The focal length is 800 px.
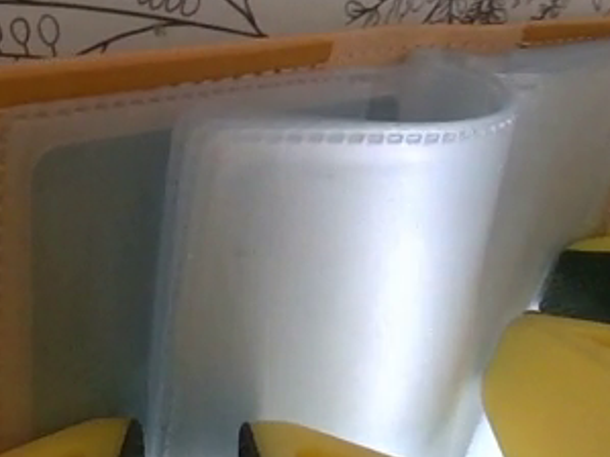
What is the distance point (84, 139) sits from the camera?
0.266 ft

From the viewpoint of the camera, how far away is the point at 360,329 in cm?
11.4

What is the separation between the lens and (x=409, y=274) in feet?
0.380

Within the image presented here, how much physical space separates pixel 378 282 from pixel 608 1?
7.1 centimetres

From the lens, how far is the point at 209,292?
0.097 m

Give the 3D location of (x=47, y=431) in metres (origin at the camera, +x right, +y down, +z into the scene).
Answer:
(-0.031, 0.024, 0.094)

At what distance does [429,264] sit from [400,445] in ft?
0.107

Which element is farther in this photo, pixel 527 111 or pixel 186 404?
pixel 527 111

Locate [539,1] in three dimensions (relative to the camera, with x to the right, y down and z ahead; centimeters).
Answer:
(3.7, -3.7, 13.2)

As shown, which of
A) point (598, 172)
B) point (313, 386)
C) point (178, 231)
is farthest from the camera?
point (598, 172)

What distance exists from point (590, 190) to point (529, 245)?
0.065 feet

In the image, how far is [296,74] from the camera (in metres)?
0.100

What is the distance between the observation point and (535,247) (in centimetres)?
14.3

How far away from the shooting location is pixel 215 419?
4.17 inches

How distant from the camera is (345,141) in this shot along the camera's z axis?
0.099m

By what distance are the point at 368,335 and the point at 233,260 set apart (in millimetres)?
28

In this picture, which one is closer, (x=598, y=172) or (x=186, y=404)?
(x=186, y=404)

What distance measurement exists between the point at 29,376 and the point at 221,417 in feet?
0.091

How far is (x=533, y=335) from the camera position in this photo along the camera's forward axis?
0.404ft

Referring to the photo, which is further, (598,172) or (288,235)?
(598,172)

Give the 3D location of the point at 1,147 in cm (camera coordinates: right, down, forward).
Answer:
(-3.0, -0.8, 7.6)

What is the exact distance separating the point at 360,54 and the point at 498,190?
33mm

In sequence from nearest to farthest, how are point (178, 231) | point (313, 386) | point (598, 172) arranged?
point (178, 231) → point (313, 386) → point (598, 172)
